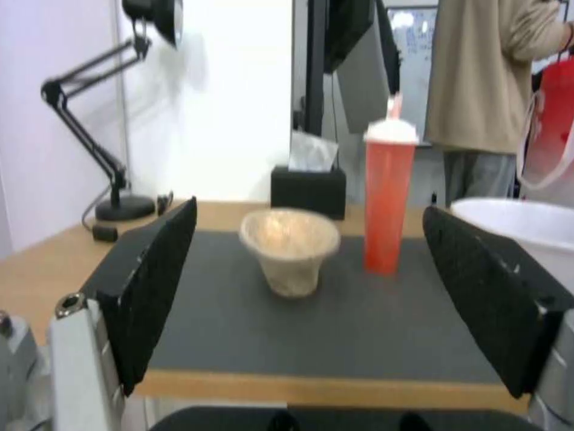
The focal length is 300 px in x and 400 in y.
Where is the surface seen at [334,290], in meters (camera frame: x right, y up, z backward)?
(0.074, -0.088, -0.461)

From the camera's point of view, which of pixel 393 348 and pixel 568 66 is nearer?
pixel 393 348

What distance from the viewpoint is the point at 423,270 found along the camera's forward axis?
1.720ft

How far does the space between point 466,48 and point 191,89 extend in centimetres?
109.3

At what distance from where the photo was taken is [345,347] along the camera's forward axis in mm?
350

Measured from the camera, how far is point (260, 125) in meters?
0.919

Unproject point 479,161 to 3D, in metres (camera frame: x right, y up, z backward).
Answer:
(0.811, 0.171, -1.224)

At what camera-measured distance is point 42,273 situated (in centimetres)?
48.4

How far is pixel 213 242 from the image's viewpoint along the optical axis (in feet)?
2.058

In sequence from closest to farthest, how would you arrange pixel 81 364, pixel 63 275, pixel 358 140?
pixel 81 364 → pixel 63 275 → pixel 358 140

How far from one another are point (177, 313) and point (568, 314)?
0.402m

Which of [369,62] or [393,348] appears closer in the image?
[393,348]

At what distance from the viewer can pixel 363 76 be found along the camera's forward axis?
188.7 centimetres

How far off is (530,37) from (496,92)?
163mm

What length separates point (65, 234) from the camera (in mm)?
649

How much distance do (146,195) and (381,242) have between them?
2.615 ft

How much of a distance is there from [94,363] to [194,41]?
96.0 cm

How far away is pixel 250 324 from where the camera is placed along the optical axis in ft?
1.264

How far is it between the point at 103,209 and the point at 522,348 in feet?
2.842

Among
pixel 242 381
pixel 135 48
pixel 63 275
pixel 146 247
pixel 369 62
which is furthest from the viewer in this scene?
pixel 369 62

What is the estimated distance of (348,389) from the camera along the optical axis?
1.007ft

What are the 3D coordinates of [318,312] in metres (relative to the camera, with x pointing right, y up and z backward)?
(0.044, -0.102, -0.409)

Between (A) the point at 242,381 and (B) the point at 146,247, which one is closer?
(B) the point at 146,247
